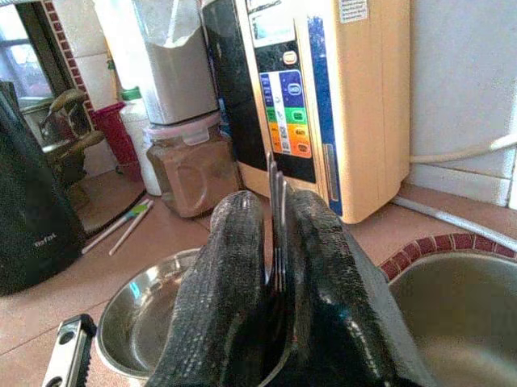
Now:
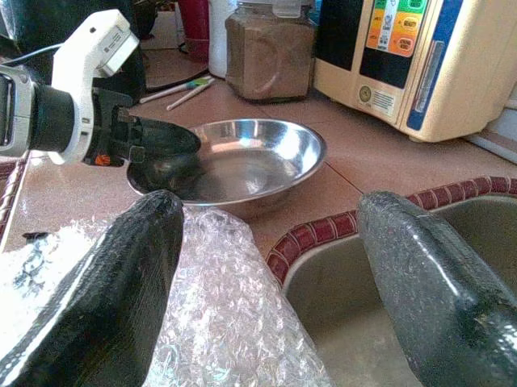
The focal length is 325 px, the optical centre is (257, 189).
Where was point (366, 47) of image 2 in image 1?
[274, 152]
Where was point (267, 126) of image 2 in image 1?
hidden
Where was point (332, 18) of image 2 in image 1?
[239, 130]
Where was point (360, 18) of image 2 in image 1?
[261, 130]
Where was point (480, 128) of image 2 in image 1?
[396, 192]
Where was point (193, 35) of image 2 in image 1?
[124, 161]
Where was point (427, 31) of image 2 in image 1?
[316, 137]
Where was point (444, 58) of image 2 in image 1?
[337, 156]
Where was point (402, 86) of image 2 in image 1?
[314, 181]
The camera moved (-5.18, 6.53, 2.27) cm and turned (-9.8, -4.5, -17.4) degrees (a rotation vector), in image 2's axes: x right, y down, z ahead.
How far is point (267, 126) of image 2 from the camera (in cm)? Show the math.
In image 1: hidden, so can't triangulate
Depth by eye: about 33.6 cm
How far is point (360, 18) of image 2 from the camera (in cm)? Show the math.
In image 1: (261, 130)
Lens distortion: small
Without the rotation = (261, 130) rotated by (9.8, 4.5, 17.4) degrees = (314, 79)
Disparity in y = 79 - 18 = 61 px
Pixels from centre = 79 - 189 = -110 px
Depth = (focal length * move down - pixels from centre * move ahead) / disparity = (325 * 6.53 - (-110) * 2.27) / 61 = (2122.25 - (-249.7)) / 61 = 2371.95 / 61 = 38.9 cm
